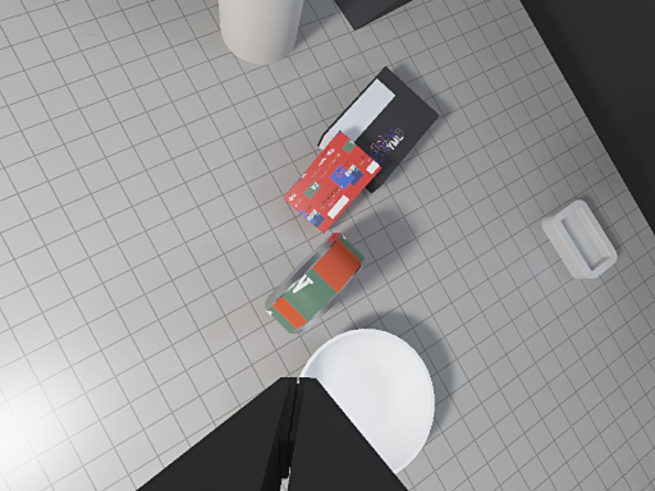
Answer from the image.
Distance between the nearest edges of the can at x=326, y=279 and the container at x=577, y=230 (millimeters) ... 218
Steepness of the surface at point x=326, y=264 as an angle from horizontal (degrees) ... 12
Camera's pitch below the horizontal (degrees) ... 75
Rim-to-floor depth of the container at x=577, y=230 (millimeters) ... 10
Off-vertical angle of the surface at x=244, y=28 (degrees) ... 0
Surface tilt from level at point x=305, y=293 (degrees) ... 23
